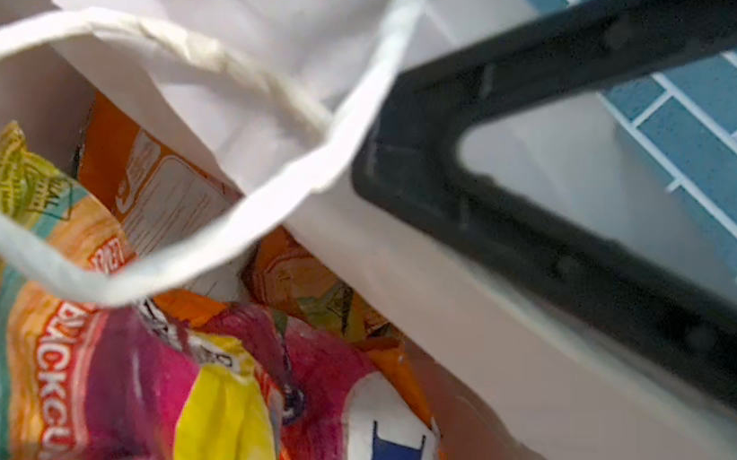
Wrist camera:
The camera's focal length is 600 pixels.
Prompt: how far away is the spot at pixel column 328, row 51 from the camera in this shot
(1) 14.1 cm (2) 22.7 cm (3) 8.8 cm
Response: (3)

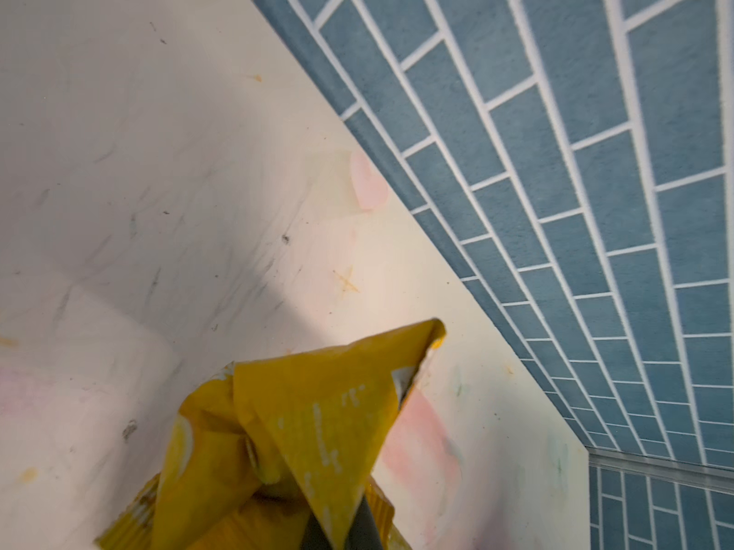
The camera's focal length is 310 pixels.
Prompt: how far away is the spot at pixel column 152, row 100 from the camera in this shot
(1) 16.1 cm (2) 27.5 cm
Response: (1)

